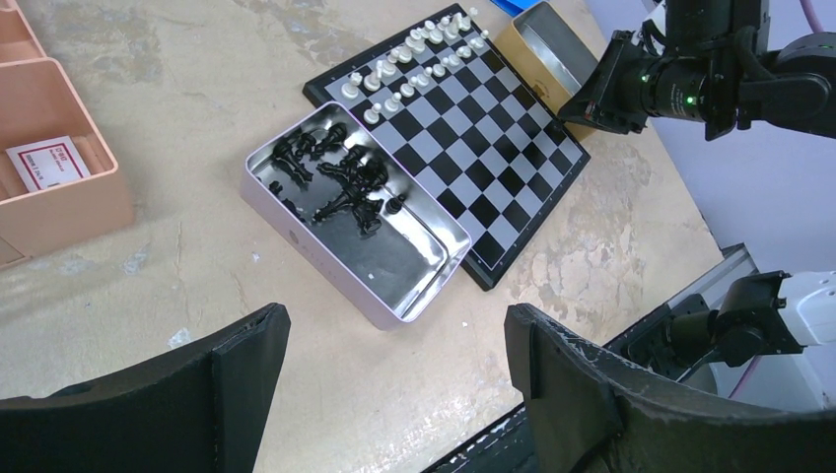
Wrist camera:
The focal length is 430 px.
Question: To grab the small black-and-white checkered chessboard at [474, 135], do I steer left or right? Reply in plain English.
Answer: Right.

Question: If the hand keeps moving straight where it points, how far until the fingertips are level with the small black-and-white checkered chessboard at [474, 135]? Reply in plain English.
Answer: About 0.35 metres.

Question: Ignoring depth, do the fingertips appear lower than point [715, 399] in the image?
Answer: No.

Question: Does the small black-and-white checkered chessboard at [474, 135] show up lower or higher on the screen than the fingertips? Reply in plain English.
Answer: In the shot, the small black-and-white checkered chessboard at [474, 135] appears higher than the fingertips.

